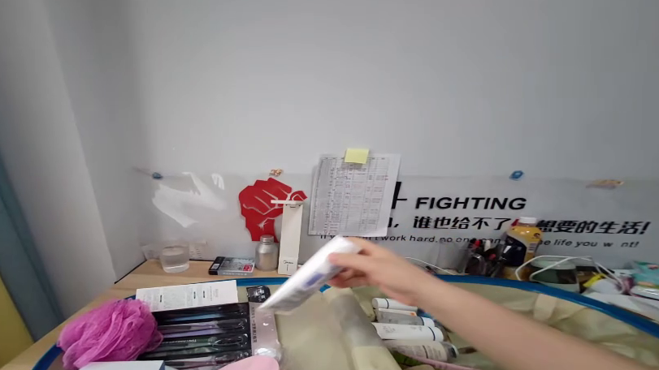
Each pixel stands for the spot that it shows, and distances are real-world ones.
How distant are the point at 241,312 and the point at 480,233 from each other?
736 millimetres

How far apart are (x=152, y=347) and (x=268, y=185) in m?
0.537

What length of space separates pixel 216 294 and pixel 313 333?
0.178 m

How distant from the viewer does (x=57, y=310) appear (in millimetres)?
499

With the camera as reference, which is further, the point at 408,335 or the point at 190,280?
the point at 190,280

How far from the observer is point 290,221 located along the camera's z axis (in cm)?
71.3

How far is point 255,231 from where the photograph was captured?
2.407ft

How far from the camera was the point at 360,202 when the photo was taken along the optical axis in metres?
0.763

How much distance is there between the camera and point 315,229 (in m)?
0.763

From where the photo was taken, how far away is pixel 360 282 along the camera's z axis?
1.083 feet

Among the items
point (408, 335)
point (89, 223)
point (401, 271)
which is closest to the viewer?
point (401, 271)

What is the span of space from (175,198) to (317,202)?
1.464ft

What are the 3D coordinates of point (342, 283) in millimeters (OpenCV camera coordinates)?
(18, 170, 326)

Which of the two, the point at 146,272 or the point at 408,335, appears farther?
the point at 146,272

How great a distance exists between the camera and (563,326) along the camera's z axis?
551 mm

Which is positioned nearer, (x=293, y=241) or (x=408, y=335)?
(x=408, y=335)

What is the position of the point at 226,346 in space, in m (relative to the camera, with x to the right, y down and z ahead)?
(-0.155, 0.338, 0.334)

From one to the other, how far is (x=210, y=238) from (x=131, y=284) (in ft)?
0.911

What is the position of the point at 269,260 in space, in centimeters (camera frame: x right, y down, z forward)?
(-17.5, 30.2, 71.5)

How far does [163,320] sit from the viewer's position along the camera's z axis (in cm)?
37.4

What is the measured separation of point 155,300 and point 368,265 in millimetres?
356

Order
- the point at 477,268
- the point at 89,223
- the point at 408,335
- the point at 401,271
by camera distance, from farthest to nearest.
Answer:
the point at 477,268, the point at 89,223, the point at 408,335, the point at 401,271

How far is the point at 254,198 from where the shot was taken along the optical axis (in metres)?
0.707
